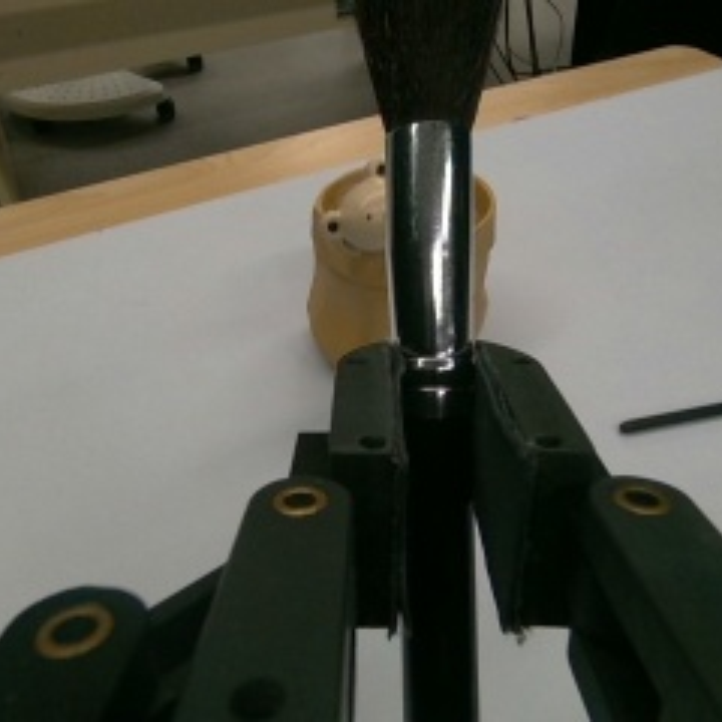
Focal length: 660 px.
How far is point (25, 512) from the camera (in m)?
0.261
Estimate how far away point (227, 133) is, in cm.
178.2
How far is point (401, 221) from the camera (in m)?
0.089
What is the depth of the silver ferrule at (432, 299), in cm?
8.8
